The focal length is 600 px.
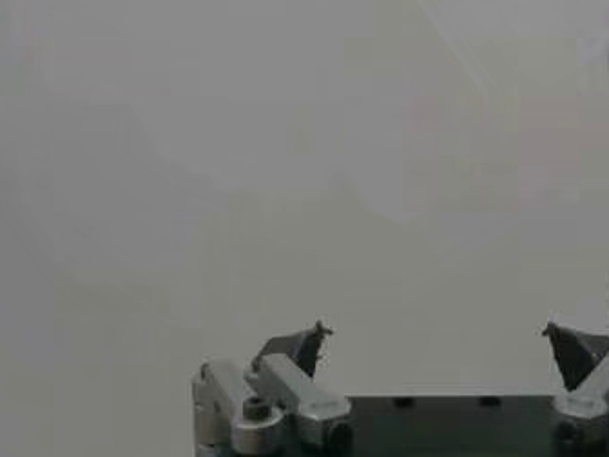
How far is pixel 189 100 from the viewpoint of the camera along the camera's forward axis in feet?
2.336

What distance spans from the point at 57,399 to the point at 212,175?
0.992ft

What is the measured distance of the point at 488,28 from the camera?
69.9cm

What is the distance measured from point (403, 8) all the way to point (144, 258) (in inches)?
16.62

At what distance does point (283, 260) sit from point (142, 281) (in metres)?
0.160

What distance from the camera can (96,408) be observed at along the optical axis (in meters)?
0.722

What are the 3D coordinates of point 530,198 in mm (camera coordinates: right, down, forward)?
(280, -37, 707)

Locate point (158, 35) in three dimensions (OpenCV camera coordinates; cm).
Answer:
(-16.4, -22.2, 70.9)

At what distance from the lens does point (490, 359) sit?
70.0cm

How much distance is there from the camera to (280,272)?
2.347ft

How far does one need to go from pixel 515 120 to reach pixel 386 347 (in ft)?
1.042

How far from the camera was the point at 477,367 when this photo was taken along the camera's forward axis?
0.700m

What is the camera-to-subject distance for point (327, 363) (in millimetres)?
710

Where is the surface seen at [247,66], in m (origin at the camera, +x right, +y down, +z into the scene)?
(-0.064, -0.190, 0.708)

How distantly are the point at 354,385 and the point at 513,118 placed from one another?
14.77 inches

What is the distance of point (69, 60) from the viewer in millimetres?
714

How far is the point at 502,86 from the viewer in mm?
702

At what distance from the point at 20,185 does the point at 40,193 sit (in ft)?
0.074
